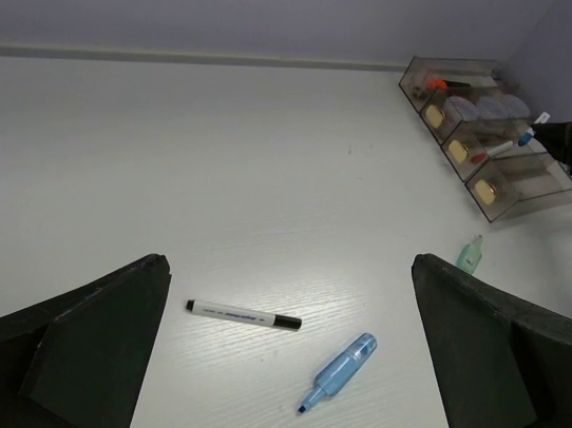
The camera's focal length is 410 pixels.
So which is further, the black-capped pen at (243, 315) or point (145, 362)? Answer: The black-capped pen at (243, 315).
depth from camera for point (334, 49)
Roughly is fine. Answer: 750 millimeters.
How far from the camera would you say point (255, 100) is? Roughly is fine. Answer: 627 millimeters.
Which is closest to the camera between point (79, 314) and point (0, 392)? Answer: Point (0, 392).
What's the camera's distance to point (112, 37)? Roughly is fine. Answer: 612 millimeters.
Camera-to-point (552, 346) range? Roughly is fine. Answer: 64 millimeters.
